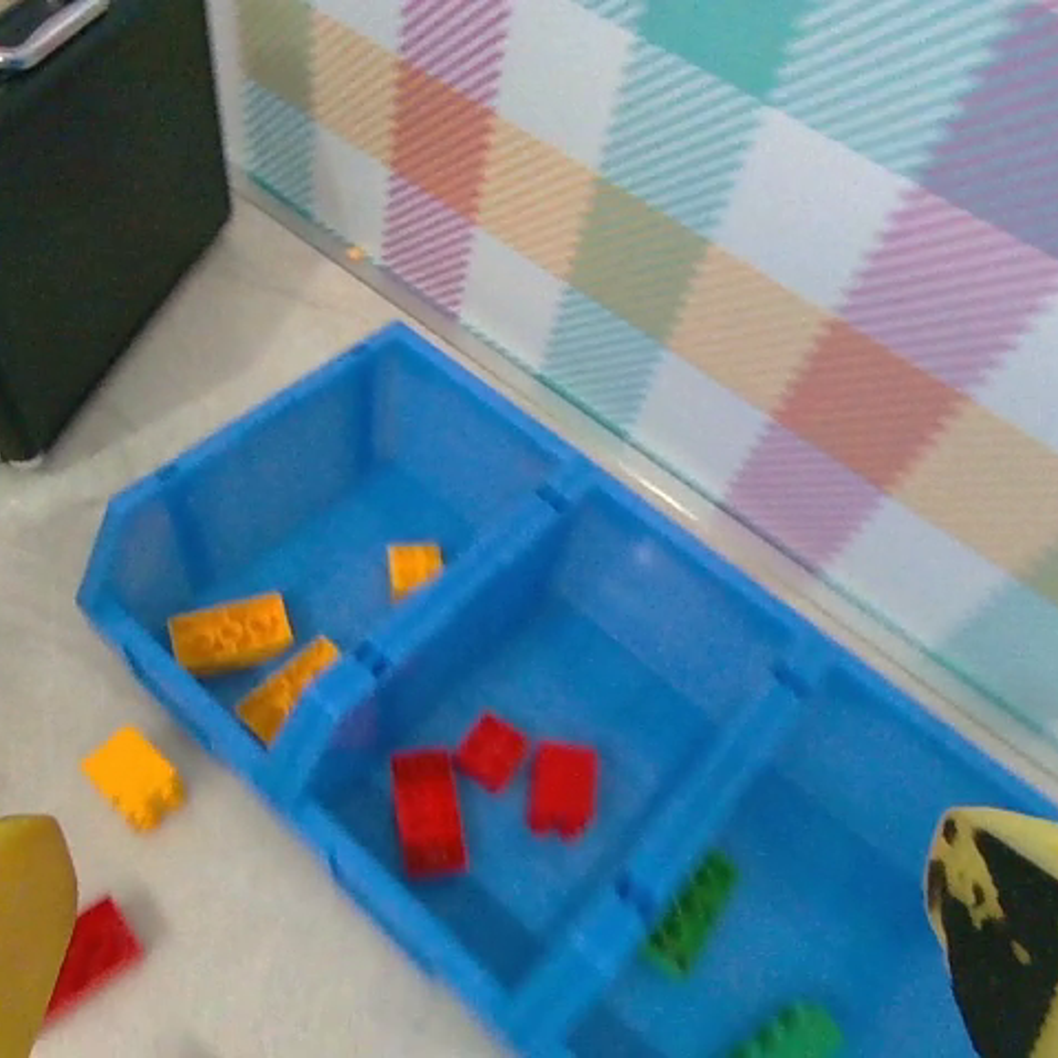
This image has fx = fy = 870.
Operator: Pretend the robot grabs the orange-yellow brick seen at (x=267, y=706) and brings it to the long blue plastic tray seen at (x=576, y=618). Does the gripper carry it left or right in the frame?
Robot: right
Operator: For the long blue plastic tray seen at (x=576, y=618), the stationary target, which direction must the yellow lego seen at (x=126, y=770) be moved horizontally in the image?
Robot: right
